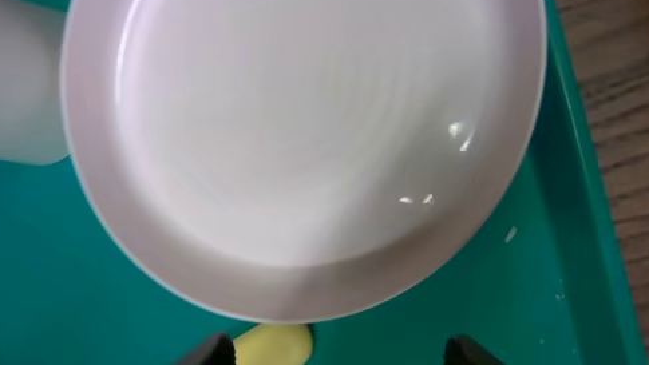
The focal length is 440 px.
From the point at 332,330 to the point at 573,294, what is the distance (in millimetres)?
90

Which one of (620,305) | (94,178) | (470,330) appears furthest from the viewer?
(94,178)

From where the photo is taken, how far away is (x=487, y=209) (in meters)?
0.139

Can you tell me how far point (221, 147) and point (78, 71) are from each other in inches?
2.75

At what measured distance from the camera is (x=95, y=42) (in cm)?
19.2

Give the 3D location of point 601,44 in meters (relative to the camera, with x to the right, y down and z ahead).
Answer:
(0.096, -0.048, 0.148)

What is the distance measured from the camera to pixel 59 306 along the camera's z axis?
8.55 inches

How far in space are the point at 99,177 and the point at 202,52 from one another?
6.8 centimetres

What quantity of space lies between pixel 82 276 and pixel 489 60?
0.206 m

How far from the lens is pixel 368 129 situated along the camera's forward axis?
0.167 meters

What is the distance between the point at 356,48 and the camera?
0.553 feet

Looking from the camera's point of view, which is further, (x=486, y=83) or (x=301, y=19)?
(x=301, y=19)

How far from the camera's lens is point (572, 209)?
0.142 m

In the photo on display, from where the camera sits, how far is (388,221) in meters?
0.163

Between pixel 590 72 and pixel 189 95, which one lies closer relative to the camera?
pixel 590 72

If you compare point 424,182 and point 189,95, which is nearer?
point 424,182

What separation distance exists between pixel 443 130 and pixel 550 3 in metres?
0.052

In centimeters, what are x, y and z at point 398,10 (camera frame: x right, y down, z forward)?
(2.8, -6.4, 16.3)

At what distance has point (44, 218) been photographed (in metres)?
0.221

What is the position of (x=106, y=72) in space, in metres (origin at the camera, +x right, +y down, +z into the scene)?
(-0.096, -0.048, 0.195)

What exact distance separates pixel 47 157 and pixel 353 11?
0.523ft

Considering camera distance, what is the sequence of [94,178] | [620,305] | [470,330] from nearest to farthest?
[620,305]
[470,330]
[94,178]

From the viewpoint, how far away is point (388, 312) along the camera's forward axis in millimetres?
166
